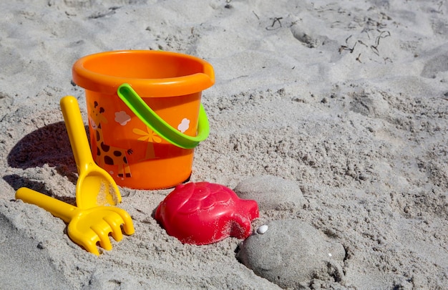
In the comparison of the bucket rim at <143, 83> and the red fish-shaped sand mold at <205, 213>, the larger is the bucket rim.
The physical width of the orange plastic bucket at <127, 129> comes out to eighteen centimetres.
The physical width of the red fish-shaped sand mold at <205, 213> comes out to seven centimetres.
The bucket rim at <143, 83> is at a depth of ninety-two centimetres.
